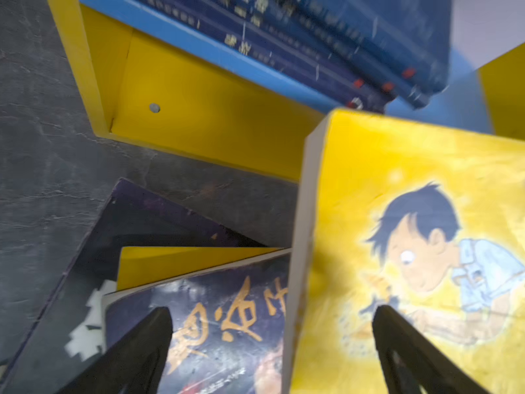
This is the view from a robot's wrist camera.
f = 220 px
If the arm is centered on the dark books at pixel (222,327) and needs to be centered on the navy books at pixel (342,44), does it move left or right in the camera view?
right
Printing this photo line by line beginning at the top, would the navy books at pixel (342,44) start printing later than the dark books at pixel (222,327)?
no
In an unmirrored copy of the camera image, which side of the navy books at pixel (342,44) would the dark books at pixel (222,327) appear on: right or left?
left
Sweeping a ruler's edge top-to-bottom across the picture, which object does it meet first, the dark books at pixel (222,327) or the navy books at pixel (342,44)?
the navy books
